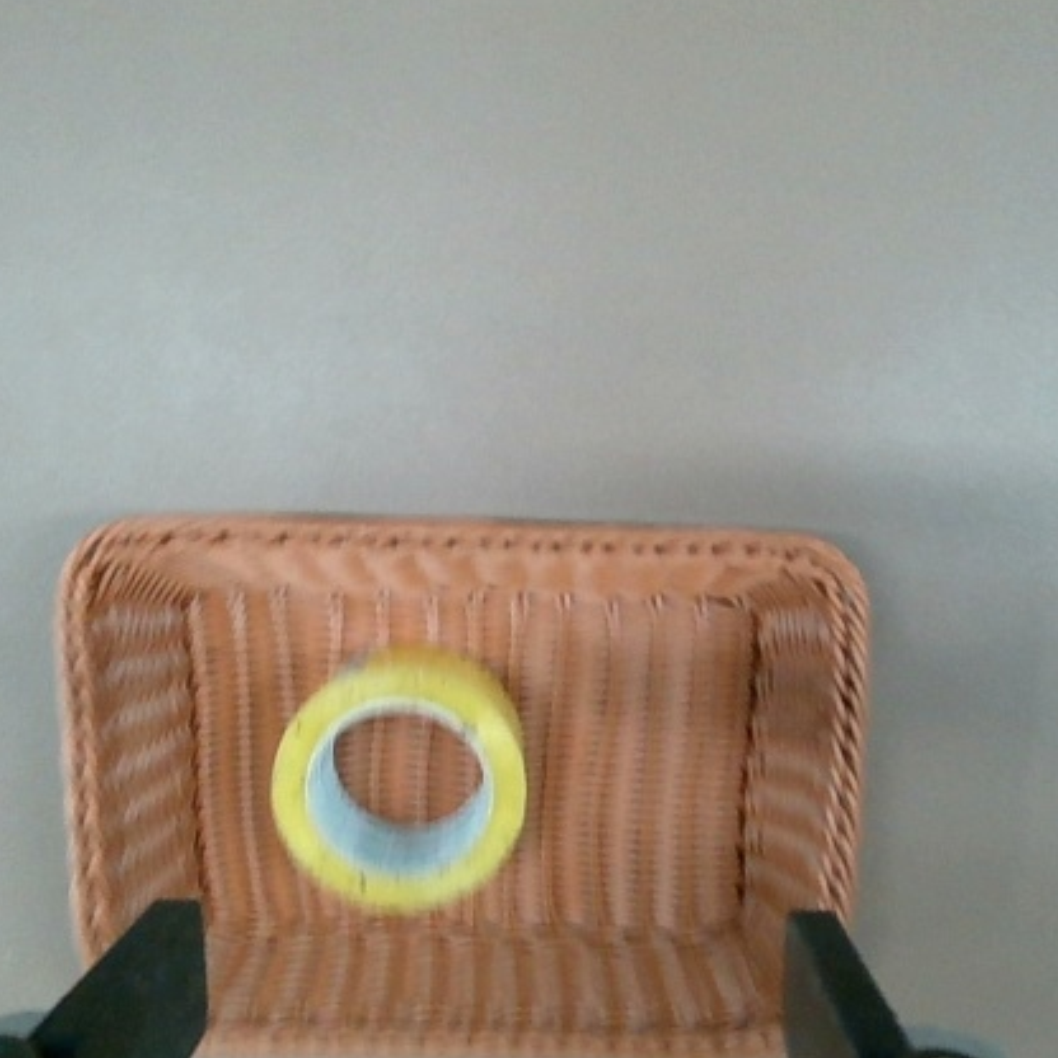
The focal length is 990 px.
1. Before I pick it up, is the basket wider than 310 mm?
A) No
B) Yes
A
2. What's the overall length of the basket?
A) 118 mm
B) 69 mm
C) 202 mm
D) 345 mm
D
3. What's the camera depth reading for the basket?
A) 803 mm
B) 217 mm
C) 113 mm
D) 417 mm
D
